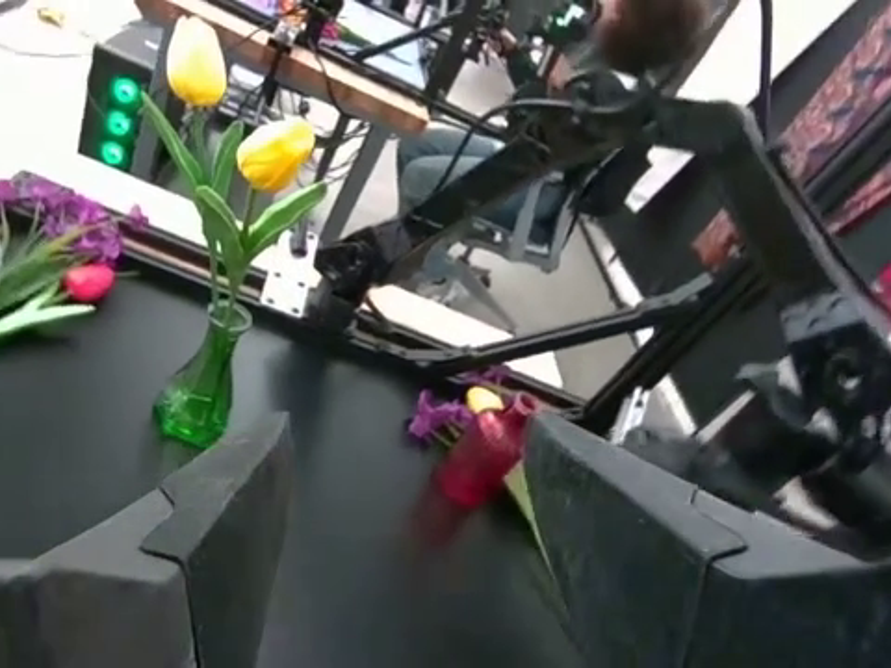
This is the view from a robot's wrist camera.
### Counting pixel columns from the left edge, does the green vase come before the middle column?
Yes

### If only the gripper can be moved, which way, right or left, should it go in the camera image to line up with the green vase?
Left

